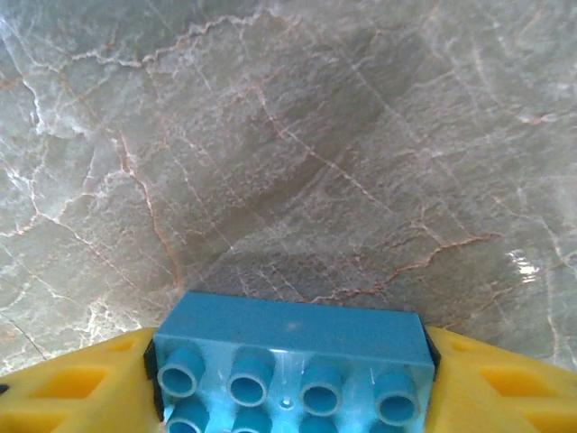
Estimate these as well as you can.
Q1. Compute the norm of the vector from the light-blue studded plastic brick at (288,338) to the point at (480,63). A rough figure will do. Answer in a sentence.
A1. In the real scene, the light-blue studded plastic brick at (288,338) and the point at (480,63) are separated by 7 centimetres, point to point.

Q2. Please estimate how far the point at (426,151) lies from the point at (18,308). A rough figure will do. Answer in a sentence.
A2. As the crow flies, the point at (426,151) to the point at (18,308) is 13 centimetres.

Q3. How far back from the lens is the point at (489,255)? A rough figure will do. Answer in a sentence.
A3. The distance between the camera and the point at (489,255) comes out to 8 centimetres.

